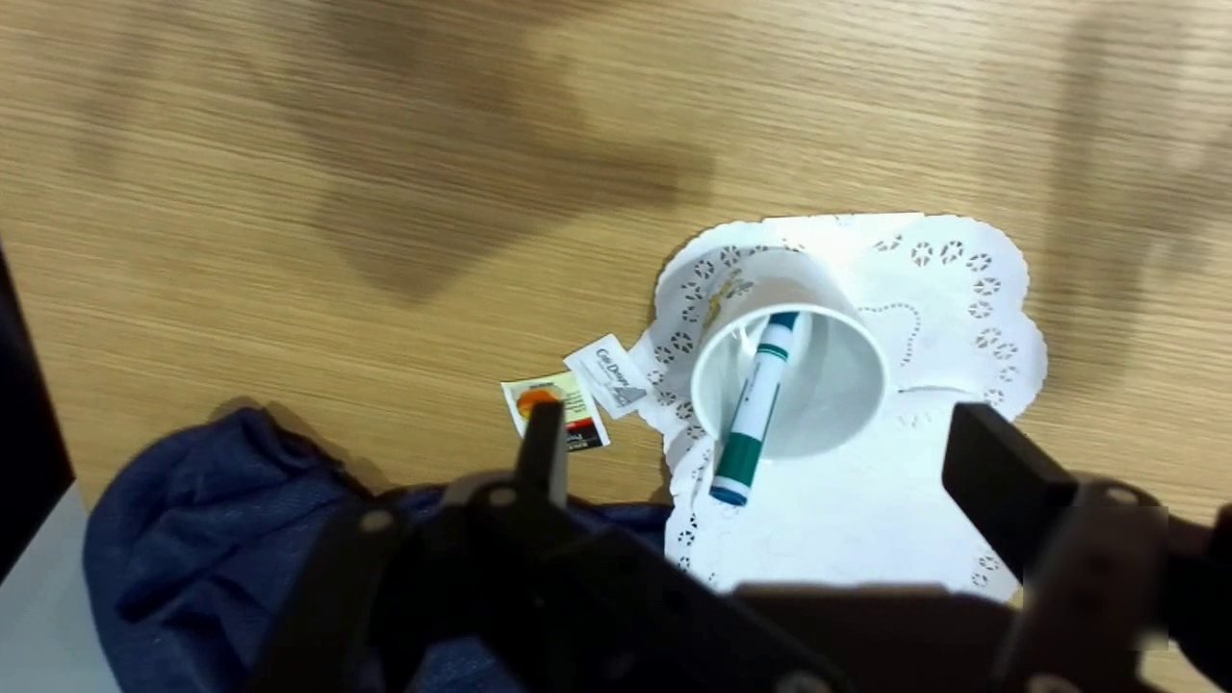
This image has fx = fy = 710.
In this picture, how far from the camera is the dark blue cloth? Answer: Approx. 501 millimetres.
